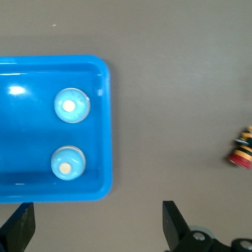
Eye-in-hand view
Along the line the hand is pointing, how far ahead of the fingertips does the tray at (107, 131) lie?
about 23.1 cm

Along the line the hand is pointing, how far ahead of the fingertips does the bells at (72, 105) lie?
about 21.6 cm

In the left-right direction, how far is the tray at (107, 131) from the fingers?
0.3 cm right

